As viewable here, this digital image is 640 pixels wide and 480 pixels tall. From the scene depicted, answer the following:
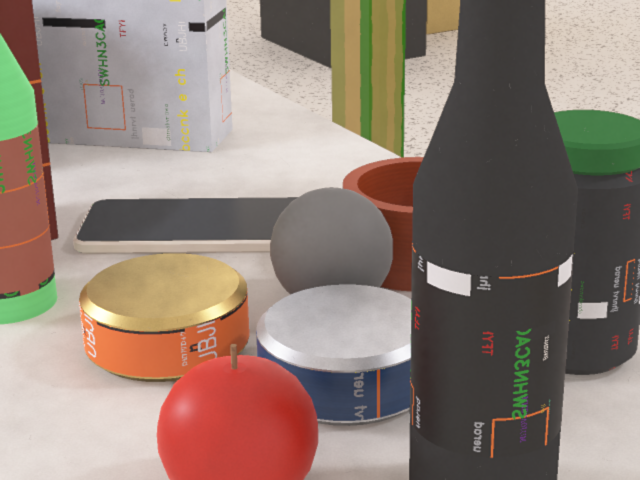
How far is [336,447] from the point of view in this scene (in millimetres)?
537

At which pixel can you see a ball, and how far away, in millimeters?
[331,241], 622 millimeters

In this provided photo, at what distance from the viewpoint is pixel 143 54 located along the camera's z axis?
88.9 centimetres

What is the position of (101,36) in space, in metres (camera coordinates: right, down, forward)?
(-0.161, -0.150, 0.890)

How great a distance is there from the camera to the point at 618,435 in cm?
54.2

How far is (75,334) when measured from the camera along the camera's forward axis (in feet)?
2.10

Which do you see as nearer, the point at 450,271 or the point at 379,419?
the point at 450,271

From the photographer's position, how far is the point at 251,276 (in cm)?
70.4

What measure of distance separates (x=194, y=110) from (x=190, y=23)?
65 mm

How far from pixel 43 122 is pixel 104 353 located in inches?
7.72

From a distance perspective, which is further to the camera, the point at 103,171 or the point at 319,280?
the point at 103,171

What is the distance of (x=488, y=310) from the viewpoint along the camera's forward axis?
0.43 m

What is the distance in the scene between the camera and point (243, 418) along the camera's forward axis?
0.46m

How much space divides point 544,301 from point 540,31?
3.78 inches

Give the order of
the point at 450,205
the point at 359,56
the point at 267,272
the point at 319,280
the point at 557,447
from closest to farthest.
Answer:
1. the point at 450,205
2. the point at 557,447
3. the point at 319,280
4. the point at 267,272
5. the point at 359,56

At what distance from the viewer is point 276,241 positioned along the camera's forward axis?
64.0 centimetres

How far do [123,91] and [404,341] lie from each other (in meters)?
0.43

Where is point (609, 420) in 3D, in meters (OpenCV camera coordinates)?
(0.132, 0.083, 0.553)
